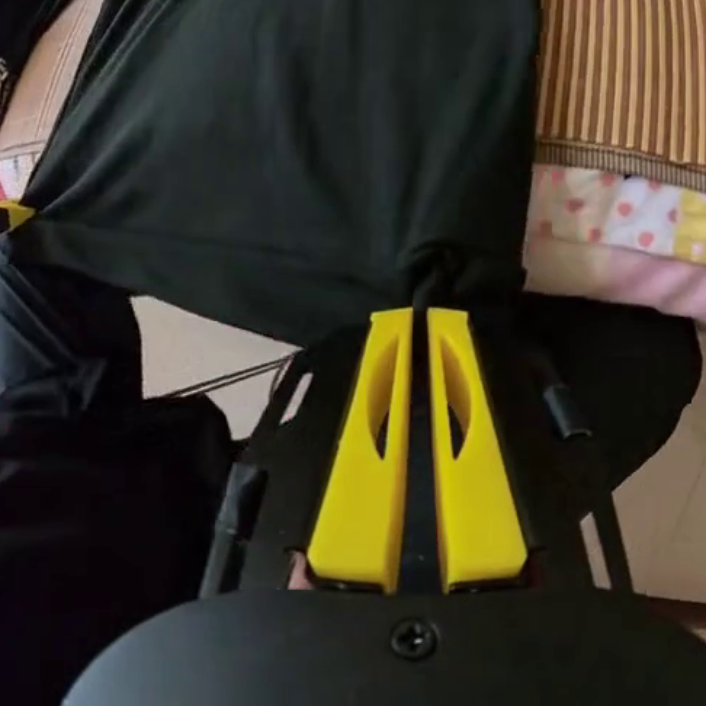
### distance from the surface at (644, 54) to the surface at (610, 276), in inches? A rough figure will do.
6in.

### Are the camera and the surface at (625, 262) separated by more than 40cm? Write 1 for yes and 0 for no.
0

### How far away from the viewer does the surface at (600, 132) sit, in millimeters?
185mm.

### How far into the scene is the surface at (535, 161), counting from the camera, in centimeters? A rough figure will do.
21cm.

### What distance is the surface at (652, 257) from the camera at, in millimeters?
192mm.

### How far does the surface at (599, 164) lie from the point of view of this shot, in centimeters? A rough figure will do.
19cm.

